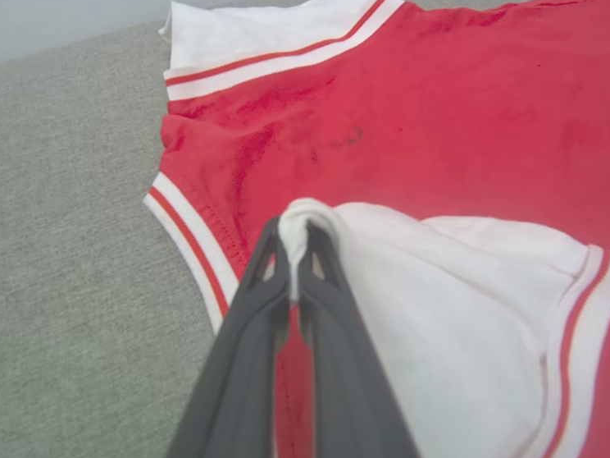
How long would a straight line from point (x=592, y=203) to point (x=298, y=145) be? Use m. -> 0.146 m
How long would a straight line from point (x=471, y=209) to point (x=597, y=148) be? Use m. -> 0.088 m
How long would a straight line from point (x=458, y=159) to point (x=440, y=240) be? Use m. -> 0.058 m
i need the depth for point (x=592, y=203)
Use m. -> 0.188 m
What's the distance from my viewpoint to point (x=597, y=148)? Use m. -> 0.206 m
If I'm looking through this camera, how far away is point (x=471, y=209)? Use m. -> 0.186 m
